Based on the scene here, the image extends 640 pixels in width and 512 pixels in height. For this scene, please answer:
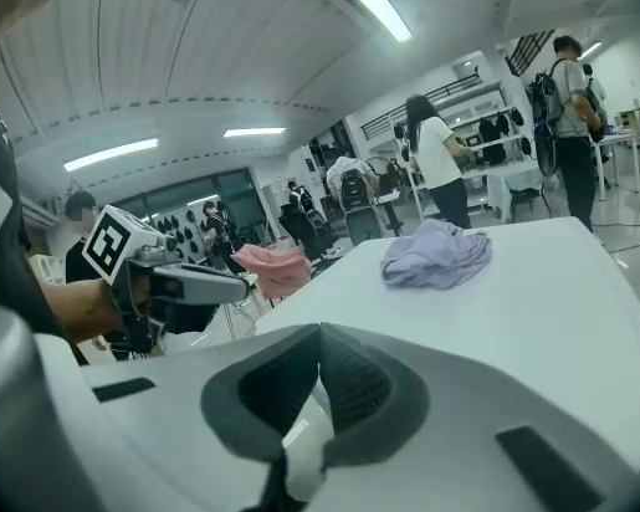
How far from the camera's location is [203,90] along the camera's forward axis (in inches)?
59.94

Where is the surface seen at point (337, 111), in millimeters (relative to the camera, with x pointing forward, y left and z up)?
(3549, -410, 3307)

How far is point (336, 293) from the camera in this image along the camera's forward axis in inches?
20.81

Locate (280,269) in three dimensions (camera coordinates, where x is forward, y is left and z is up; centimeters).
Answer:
(178.8, 38.2, -12.9)

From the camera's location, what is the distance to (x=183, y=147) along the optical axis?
8.363ft

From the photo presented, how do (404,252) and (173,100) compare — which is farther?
(173,100)

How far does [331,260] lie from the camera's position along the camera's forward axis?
9.350 ft

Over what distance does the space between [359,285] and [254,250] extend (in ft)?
6.23

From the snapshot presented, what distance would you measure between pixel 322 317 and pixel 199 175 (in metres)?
4.52

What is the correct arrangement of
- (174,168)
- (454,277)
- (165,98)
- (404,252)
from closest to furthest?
(454,277) → (404,252) → (165,98) → (174,168)

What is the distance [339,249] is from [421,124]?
8.572 ft

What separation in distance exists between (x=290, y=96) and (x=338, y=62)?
966mm

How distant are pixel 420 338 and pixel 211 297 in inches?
12.26

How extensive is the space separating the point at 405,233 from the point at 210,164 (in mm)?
4321

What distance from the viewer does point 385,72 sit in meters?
2.30

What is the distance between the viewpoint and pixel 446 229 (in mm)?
365

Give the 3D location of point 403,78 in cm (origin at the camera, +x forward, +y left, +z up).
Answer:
(254.9, -167.0, 342.4)

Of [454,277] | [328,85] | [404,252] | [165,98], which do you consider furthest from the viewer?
[328,85]

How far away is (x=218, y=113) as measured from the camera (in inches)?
76.29

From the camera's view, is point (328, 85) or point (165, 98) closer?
point (165, 98)

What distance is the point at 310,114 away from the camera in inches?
124.18

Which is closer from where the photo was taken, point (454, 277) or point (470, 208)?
point (454, 277)

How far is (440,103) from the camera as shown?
2.02 metres
